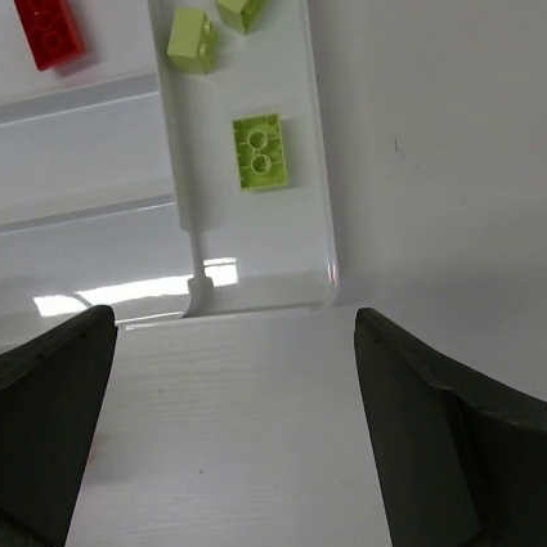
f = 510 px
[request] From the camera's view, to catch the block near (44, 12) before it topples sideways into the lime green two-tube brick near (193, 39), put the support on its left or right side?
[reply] right
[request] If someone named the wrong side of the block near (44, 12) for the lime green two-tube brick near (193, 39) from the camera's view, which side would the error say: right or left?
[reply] left
